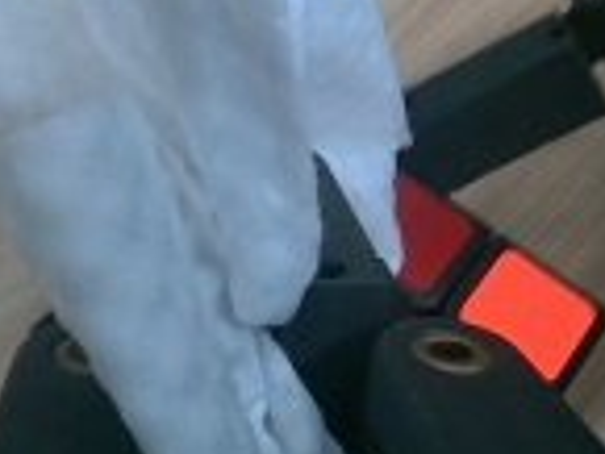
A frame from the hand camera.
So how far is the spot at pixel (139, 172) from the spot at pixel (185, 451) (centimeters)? Around 2.1 centimetres.
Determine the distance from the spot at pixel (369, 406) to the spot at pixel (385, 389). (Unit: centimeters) Around 0.3 centimetres.
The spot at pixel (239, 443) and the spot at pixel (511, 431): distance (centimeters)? Around 2.0 centimetres.
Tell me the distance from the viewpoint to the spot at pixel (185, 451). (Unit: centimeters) Around 6.8 centimetres.
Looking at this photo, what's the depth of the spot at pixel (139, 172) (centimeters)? Around 6.7 centimetres.
